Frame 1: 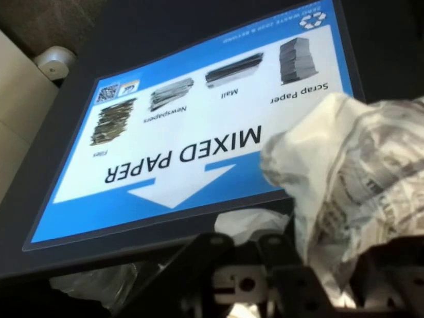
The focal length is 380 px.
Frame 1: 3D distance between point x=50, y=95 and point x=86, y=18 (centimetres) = 23.5
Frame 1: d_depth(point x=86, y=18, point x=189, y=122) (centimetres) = 54.2
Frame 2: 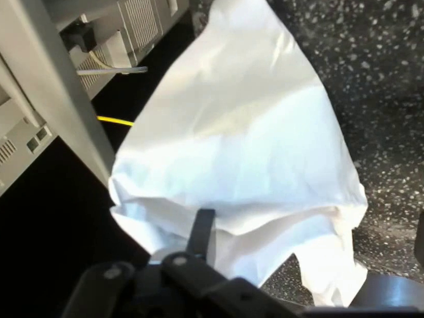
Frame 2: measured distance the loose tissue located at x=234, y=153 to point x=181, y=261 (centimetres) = 6.2
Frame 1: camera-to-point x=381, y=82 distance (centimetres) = 26.0
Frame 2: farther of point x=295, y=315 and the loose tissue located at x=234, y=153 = loose tissue located at x=234, y=153
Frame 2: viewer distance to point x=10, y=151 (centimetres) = 51.6
